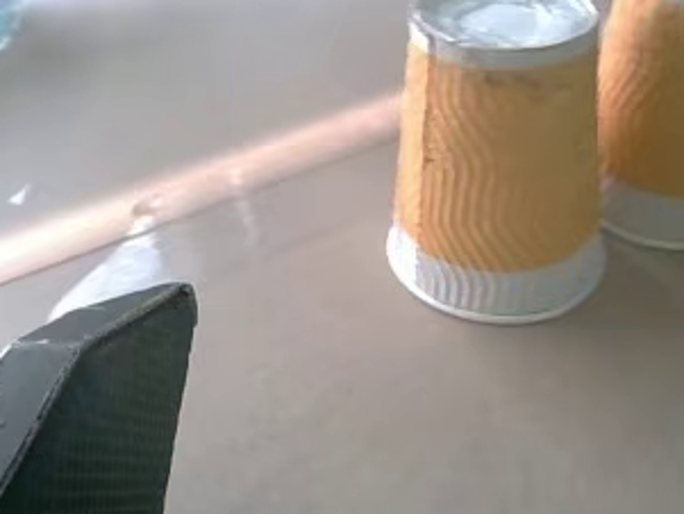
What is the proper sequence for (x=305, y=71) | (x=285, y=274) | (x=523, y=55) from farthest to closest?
(x=305, y=71) → (x=285, y=274) → (x=523, y=55)

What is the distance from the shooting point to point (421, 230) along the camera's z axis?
26.6cm

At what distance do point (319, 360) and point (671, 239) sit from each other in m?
0.122

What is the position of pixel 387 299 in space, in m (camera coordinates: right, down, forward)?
(0.015, 0.013, 0.276)

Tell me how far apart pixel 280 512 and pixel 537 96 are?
0.123 m

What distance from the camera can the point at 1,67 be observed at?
1.448 feet

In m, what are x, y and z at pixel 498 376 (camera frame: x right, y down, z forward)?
(0.044, 0.033, 0.246)

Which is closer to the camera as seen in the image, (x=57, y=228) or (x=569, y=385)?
(x=569, y=385)

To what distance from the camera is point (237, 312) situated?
277 mm

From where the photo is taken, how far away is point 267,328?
27.0 cm

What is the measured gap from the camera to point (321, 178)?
0.336m

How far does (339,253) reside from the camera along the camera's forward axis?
0.975ft

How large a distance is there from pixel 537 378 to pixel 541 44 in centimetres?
9.0

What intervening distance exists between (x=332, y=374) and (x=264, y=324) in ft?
0.102

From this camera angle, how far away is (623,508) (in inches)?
8.15

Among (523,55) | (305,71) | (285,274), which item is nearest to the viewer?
(523,55)

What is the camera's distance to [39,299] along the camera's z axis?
0.954 feet

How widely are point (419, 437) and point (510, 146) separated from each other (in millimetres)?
81

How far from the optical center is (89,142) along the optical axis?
373 mm

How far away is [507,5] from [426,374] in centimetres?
10.5

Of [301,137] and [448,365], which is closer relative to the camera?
[448,365]

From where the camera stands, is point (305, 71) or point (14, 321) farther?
point (305, 71)

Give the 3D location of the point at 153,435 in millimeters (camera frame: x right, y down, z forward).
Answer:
(-18, 18, 90)
